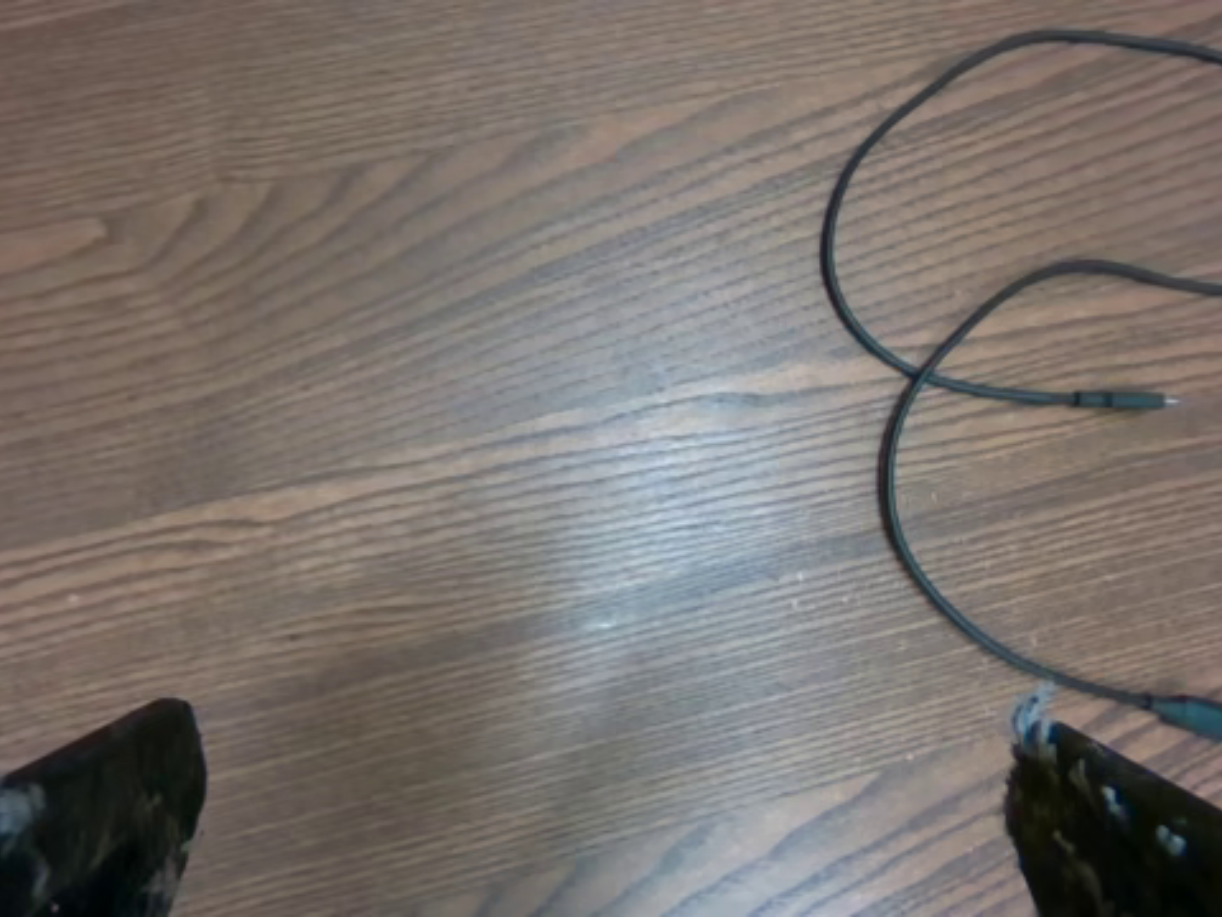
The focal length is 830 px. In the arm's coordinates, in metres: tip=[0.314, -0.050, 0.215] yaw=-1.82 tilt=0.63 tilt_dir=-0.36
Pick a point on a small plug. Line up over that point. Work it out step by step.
Small plug: pixel (1218, 722)
Where the gripper would land: (568, 650)
Error right in the image: about 0.257 m
Error up in the image: about -0.026 m
Image right, in the arm's axes = (cos(yaw), sin(yaw)) = (cos(-1.82), sin(-1.82)) = (-0.247, -0.969)
Image up, in the arm's axes = (-sin(yaw), cos(yaw)) = (0.969, -0.247)
Move = error right * image right + error up * image up = 0.257 * (-0.247, -0.969) + (-0.026) * (0.969, -0.247) = (-0.089, -0.243) m
Target = tip + move = (0.314, -0.050) + (-0.089, -0.243) = (0.225, -0.293) m
Length of the move = sqrt((-0.089)^2 + (-0.243)^2) = 0.259 m
Lined up before moving (within 0.02 m)? 0.259 >= 0.02, so no
